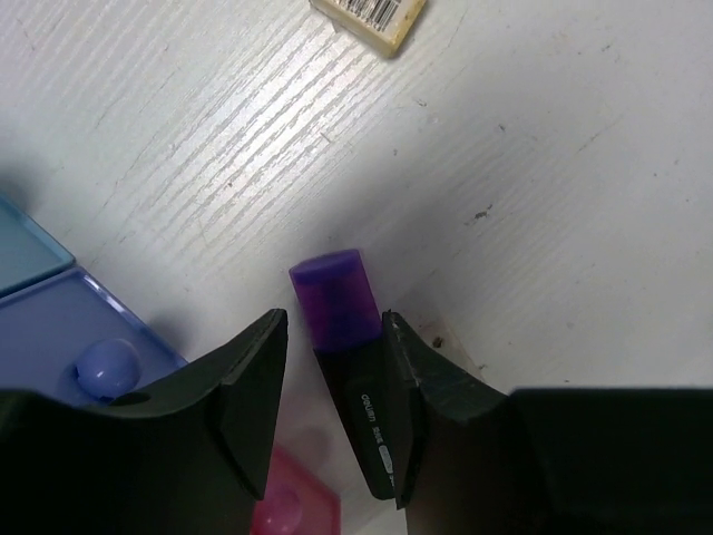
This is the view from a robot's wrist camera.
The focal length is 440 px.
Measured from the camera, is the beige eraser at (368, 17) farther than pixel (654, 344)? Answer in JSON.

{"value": false}

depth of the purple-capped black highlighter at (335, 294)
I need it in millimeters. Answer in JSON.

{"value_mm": 154}

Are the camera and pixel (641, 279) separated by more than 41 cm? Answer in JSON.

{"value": false}

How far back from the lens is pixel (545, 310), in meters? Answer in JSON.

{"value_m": 0.168}

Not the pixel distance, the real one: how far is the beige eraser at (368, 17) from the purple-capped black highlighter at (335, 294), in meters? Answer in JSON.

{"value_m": 0.088}

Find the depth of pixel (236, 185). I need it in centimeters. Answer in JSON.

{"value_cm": 15.7}

